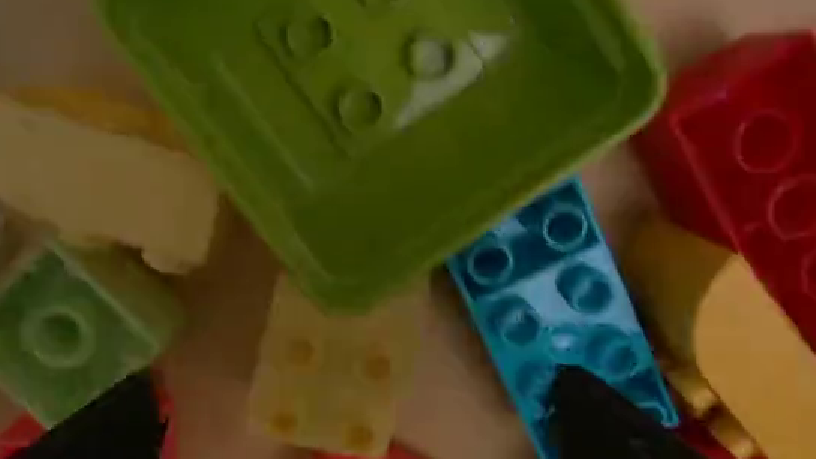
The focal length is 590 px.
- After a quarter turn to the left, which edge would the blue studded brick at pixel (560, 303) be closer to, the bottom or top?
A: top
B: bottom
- A
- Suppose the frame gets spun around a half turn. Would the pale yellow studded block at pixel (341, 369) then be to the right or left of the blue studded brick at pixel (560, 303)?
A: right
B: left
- A
